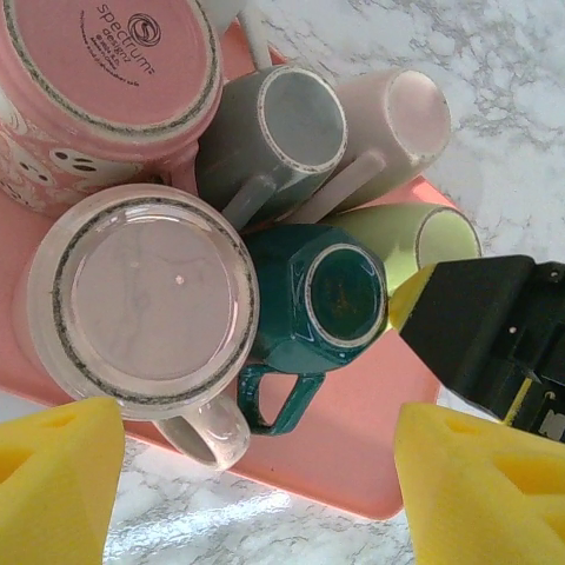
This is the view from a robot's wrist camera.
Compared with the pale pink mug located at (146,300), which side edge of the frame is the teal mug located at (323,296) farther from, left or right?
left
If the pale pink mug located at (146,300) tows the teal mug located at (323,296) behind it, which way is the pair heading in the image, left or right?
left
